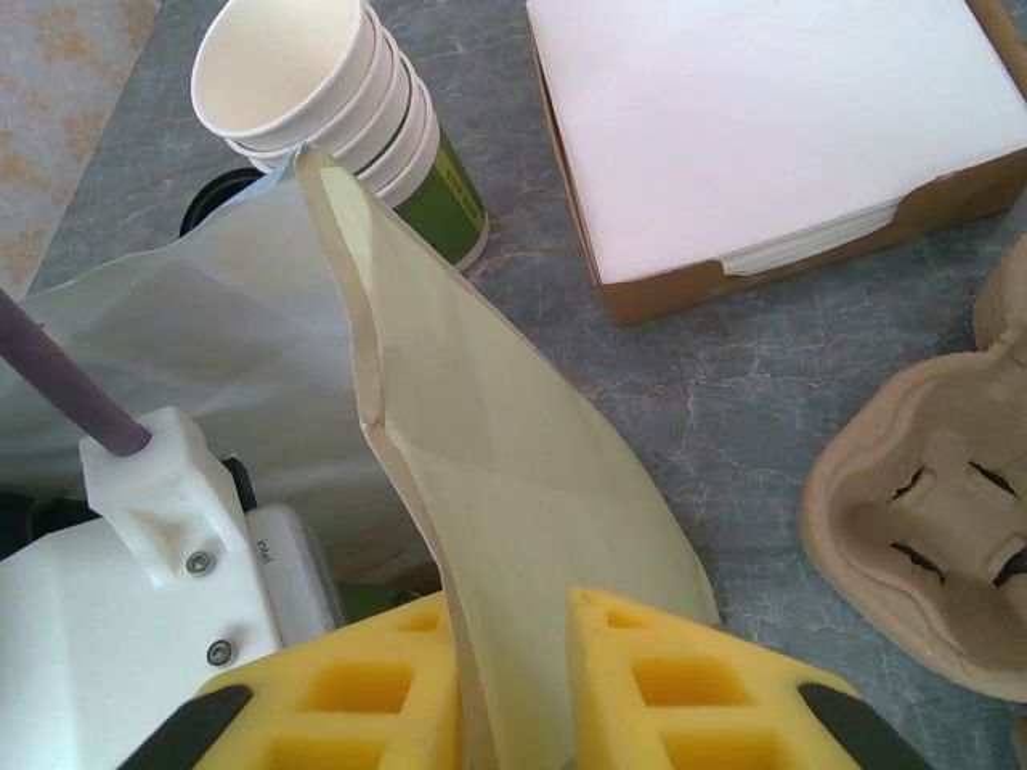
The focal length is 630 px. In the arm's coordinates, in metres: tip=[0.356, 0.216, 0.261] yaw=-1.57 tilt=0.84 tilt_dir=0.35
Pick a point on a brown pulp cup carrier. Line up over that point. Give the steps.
Brown pulp cup carrier: pixel (915, 514)
Spot straight below the gripper: (522, 615)
Offset right in the picture ≈ 0.094 m
Offset up in the picture ≈ 0.033 m
Picture right, in the arm's axes = (cos(yaw), sin(yaw)) = (cos(-1.57), sin(-1.57)) = (0.001, -1.000)
Picture up, in the arm's axes = (-sin(yaw), cos(yaw)) = (1.000, 0.001)
Move = offset right · picture right + offset up · picture up = 0.094 · (0.001, -1.000) + 0.033 · (1.000, 0.001) = (0.033, -0.094) m
Target = tip + move = (0.356, 0.216) + (0.033, -0.094) = (0.389, 0.122) m
Length of the move = √(0.033² + (-0.094)²) = 0.100 m
Lined up before moving (within 0.02 m)? 0.100 ≥ 0.02, so no
